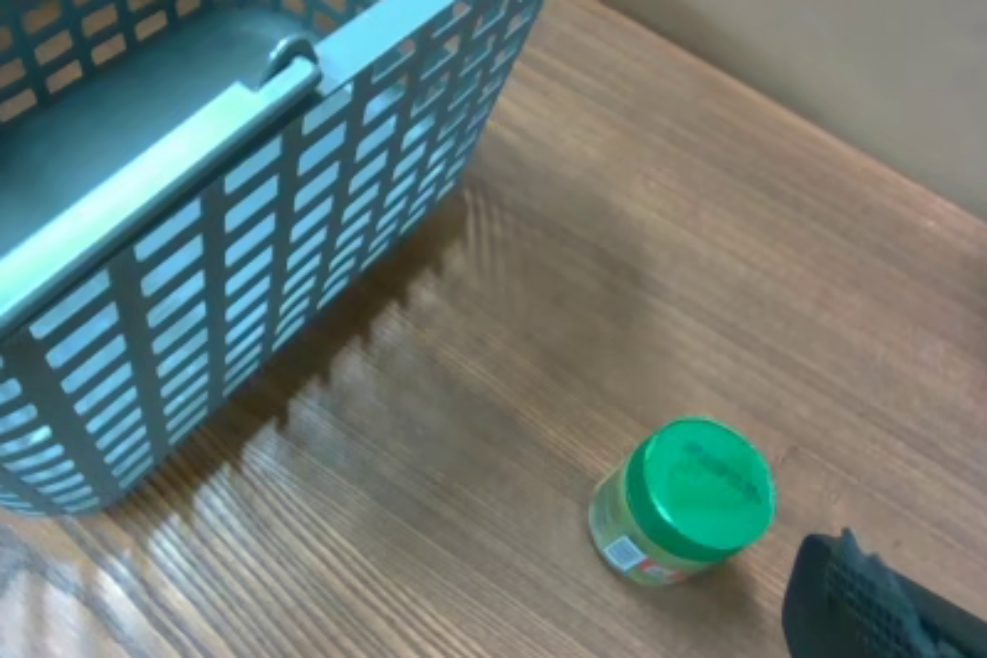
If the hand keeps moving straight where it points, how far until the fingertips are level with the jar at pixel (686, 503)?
about 22.5 cm
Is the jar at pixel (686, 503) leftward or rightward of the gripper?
right
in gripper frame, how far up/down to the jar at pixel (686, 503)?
18.0 cm down
